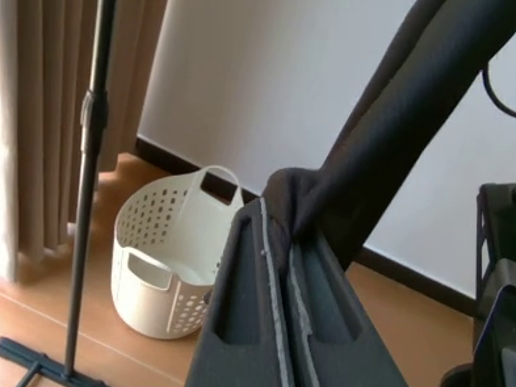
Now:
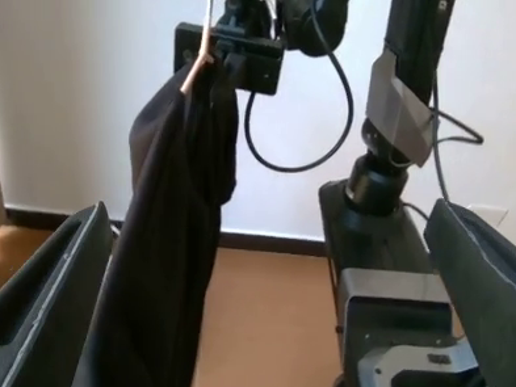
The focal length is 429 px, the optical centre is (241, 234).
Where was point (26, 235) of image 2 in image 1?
[144, 168]
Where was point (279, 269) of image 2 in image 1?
[366, 284]
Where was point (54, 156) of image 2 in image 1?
[199, 103]
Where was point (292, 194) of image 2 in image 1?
[408, 214]
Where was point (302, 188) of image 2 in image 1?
[421, 211]
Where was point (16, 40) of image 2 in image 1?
out of view
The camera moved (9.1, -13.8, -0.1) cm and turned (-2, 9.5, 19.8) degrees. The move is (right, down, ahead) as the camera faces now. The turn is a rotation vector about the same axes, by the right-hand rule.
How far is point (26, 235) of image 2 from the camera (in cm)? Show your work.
Match in image 1: (144, 168)
Lens distortion: small
With the camera's turn undone = (144, 168) rotated by (2, -9.5, -19.8) degrees = (46, 200)
Shift in y = 200 - 235 = -35 px
Pixels from centre = 200 - 234 = -34 px
Depth = (focal length * move down - pixels from centre * move ahead) / shift = (429 * (-13.8) - (-34) * (-0.1)) / (-35) = (-5920.2 - 3.4) / (-35) = -5923.6 / (-35) = 169.2 cm
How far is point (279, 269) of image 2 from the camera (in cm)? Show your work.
Match in image 1: (366, 284)
Lens distortion: small
With the camera's turn undone = (366, 284) rotated by (2, -9.5, -19.8) degrees = (299, 236)
Shift in y = 236 - 269 = -33 px
Pixels from centre = 236 - 234 = 2 px
Depth = (focal length * move down - pixels from centre * move ahead) / shift = (429 * (-13.8) - 2 * (-0.1)) / (-33) = (-5920.2 - (-0.2)) / (-33) = -5920 / (-33) = 179.4 cm
